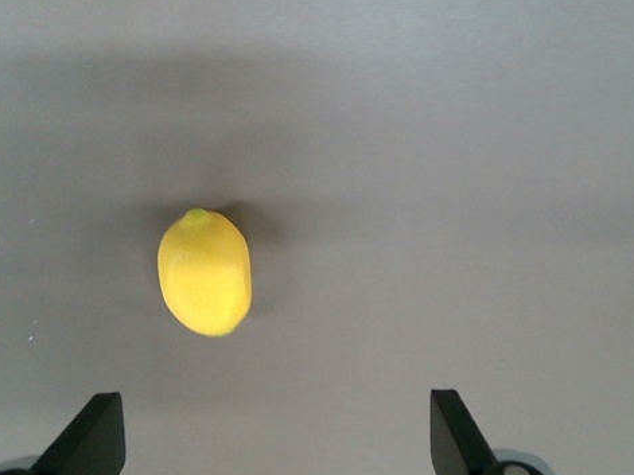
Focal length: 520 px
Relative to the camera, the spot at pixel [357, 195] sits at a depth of 37.1cm.
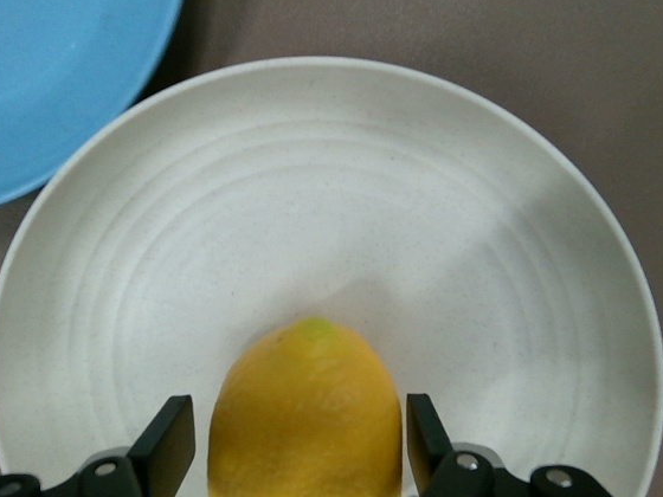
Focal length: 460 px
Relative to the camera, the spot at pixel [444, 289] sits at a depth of 17.2cm.
